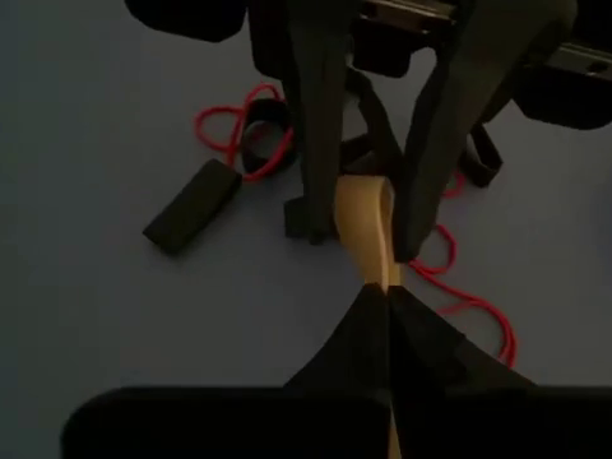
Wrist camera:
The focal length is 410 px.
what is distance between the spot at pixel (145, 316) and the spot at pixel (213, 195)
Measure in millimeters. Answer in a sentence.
The distance separating the spot at pixel (145, 316) and the spot at pixel (213, 195) is roughly 68 mm.
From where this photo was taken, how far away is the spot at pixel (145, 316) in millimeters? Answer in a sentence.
The distance between the lens and the spot at pixel (145, 316) is 206 mm.
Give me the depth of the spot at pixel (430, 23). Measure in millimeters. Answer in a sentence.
The camera sees the spot at pixel (430, 23) at a depth of 130 mm.
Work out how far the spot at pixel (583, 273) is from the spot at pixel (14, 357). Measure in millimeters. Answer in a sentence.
The distance of the spot at pixel (583, 273) from the spot at pixel (14, 357) is about 313 mm.
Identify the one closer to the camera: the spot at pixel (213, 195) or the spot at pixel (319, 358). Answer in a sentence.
Of the spot at pixel (213, 195) and the spot at pixel (319, 358), the lower depth value goes to the spot at pixel (319, 358).
